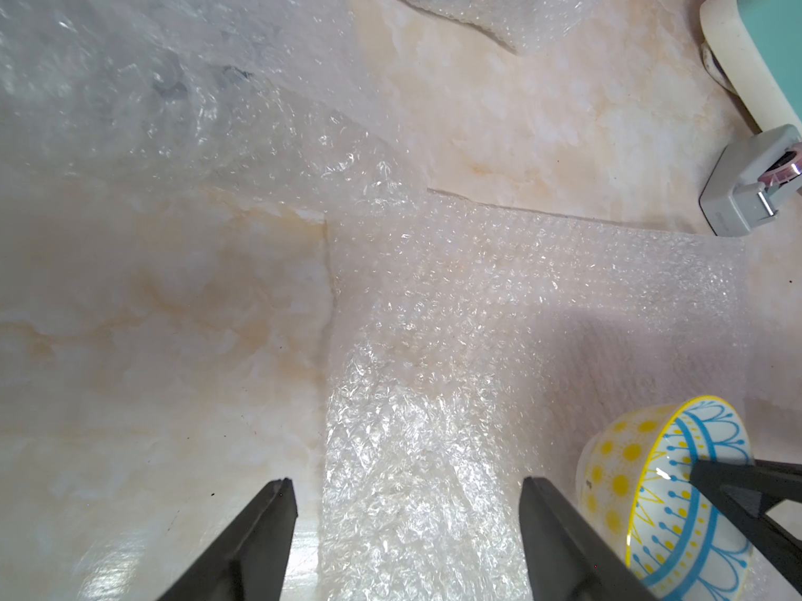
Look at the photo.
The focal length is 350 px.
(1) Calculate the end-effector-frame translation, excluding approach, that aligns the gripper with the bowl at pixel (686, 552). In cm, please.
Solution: right: 18.2 cm, down: 14.6 cm
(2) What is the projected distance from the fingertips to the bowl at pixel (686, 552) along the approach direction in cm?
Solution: approx. 7.2 cm
